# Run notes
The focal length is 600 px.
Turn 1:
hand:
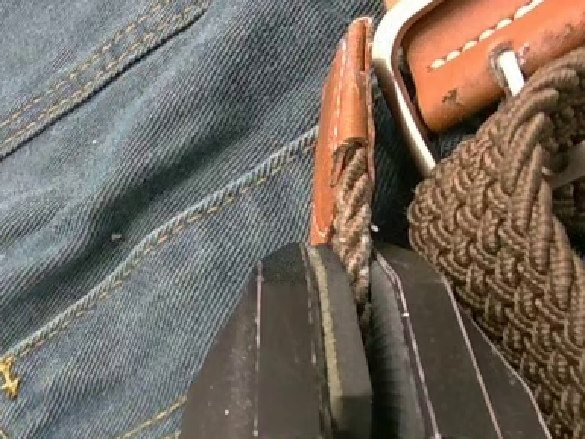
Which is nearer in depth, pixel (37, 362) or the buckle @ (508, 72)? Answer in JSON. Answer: {"answer": "buckle @ (508, 72)"}
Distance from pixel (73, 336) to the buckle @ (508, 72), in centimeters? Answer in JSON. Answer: {"answer_cm": 10.3}
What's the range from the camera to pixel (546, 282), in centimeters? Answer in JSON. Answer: {"answer_cm": 7.8}
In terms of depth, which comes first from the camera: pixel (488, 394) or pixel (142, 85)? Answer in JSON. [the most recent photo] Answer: {"answer": "pixel (488, 394)"}
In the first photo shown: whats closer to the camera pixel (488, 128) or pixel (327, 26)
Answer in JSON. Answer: {"answer": "pixel (488, 128)"}
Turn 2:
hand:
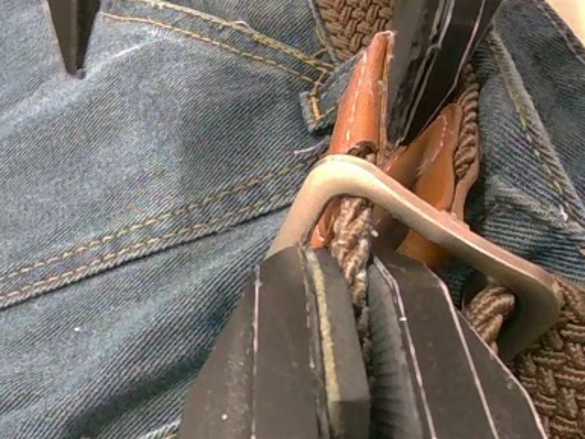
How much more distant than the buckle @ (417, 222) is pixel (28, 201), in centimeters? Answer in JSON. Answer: {"answer_cm": 9.0}
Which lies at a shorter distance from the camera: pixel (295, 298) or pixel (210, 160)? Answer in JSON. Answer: {"answer": "pixel (295, 298)"}
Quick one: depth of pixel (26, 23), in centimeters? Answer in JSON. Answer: {"answer_cm": 22.8}
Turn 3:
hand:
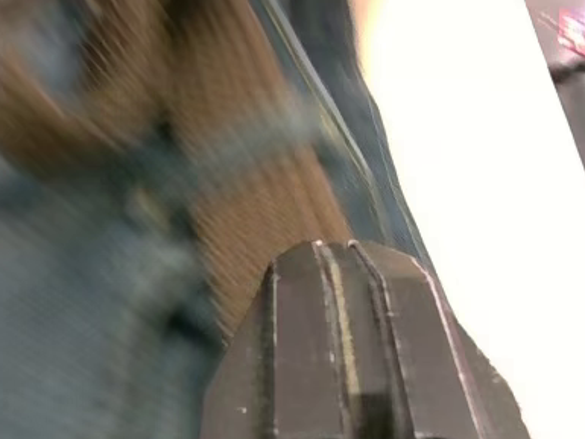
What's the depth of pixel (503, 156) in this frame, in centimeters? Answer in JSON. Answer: {"answer_cm": 23.6}
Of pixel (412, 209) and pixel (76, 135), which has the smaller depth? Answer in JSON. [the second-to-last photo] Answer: {"answer": "pixel (412, 209)"}
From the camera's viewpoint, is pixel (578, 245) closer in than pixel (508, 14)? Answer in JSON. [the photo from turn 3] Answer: {"answer": true}
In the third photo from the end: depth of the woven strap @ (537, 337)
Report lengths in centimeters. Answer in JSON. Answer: {"answer_cm": 7.7}
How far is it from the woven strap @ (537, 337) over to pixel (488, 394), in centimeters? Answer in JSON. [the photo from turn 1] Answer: {"answer_cm": 2.1}
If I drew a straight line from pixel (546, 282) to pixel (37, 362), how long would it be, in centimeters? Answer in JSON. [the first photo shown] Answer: {"answer_cm": 11.0}
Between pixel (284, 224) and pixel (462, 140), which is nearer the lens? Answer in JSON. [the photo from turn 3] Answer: {"answer": "pixel (284, 224)"}
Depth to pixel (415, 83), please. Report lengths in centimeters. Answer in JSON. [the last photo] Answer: {"answer_cm": 24.3}
